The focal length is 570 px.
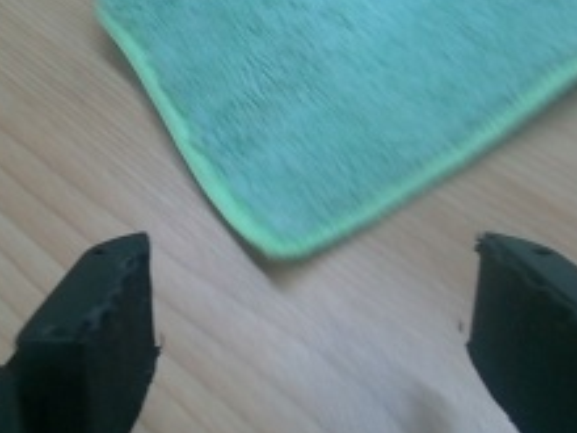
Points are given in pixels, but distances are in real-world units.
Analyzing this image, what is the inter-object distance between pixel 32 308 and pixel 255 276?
6.4cm

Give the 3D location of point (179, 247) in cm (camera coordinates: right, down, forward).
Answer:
(-3.2, 0.9, 16.5)

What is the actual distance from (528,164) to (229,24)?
104mm

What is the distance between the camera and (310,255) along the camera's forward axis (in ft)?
0.525

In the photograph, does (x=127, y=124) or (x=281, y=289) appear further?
(x=127, y=124)

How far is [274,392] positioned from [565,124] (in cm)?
11.9

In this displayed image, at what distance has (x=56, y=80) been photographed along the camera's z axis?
20.8cm

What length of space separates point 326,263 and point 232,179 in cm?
3.9

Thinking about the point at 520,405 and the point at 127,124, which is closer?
the point at 520,405

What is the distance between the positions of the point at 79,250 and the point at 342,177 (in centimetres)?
8.1

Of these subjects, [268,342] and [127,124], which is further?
[127,124]

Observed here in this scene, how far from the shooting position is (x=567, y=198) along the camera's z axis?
164mm

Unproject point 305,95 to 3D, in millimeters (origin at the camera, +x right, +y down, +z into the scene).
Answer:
(5, -39, 185)

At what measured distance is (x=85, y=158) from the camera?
186mm

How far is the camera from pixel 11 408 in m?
0.061

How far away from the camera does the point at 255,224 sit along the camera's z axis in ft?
0.533

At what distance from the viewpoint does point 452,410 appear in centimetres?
13.5

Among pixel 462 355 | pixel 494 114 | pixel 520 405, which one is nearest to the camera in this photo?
pixel 520 405

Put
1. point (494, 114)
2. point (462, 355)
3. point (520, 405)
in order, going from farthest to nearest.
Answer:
point (494, 114)
point (462, 355)
point (520, 405)

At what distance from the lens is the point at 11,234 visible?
172 millimetres

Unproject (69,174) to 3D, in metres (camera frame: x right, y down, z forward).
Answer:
(-0.071, -0.014, 0.182)

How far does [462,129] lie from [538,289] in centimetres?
10.1

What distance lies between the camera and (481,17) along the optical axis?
0.614ft
